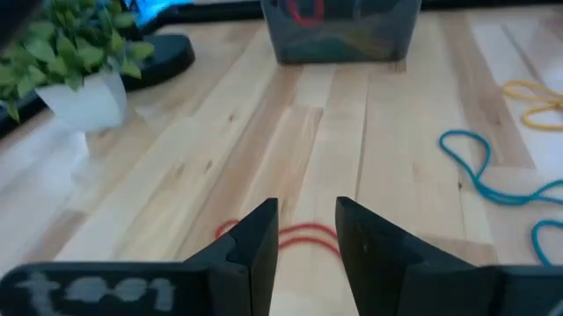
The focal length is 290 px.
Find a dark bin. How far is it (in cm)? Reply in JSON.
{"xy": [325, 31], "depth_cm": 35.6}
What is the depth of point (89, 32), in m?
0.29
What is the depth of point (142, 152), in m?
0.30
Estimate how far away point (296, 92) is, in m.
0.35
